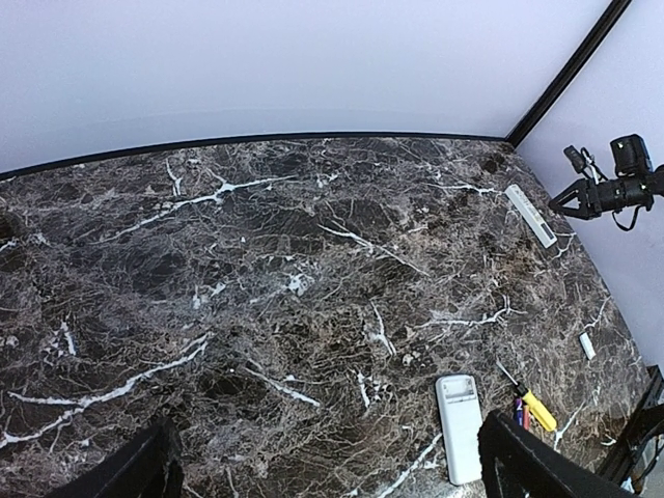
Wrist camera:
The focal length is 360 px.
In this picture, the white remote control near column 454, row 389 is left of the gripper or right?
right
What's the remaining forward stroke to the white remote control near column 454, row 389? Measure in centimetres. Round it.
22 cm
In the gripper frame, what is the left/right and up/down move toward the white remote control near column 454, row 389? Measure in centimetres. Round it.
right: 15 cm / down: 22 cm
